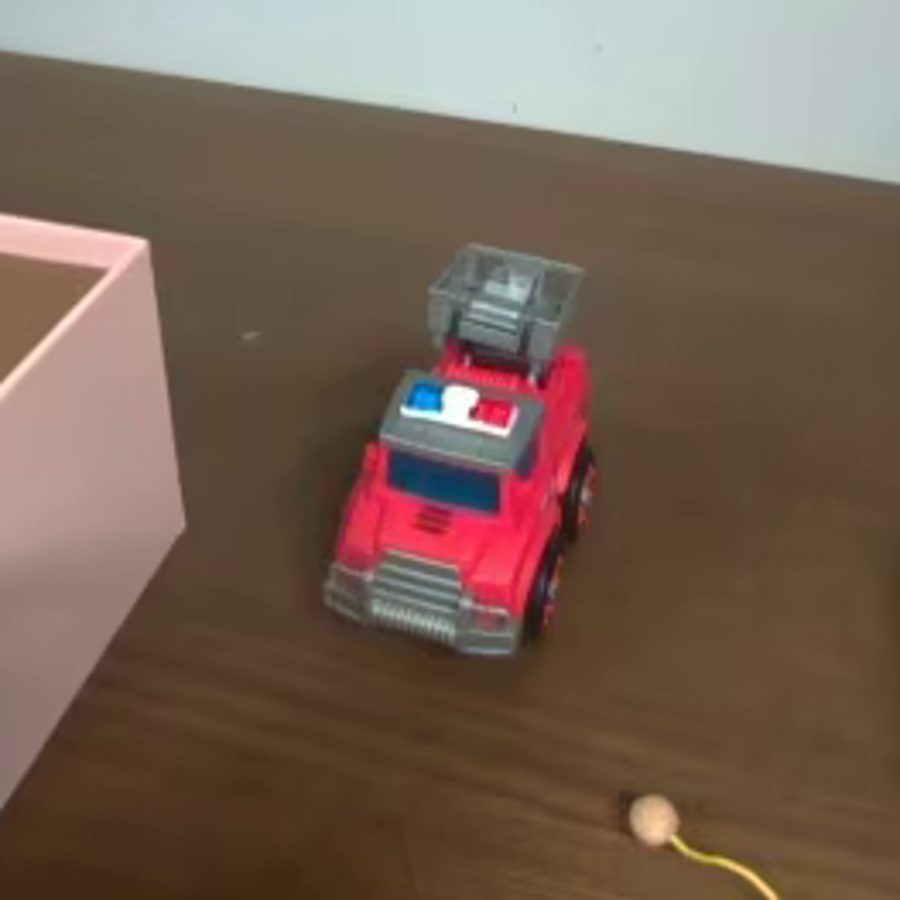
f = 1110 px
Prompt: From the camera's view, which of the two is not the leftmost: the red toy at [467, 508] or the yellow toy at [658, 826]?
Response: the yellow toy

Prompt: Were the wrist camera rolled upside down about its lens axis, would the yellow toy at [658, 826] show up to the right or left of the red toy at [467, 508]?
Response: left

Prompt: Sweeping a ruler's edge bottom-to-top across the picture, which object does it meet first, the red toy at [467, 508] or the yellow toy at [658, 826]?
Response: the yellow toy

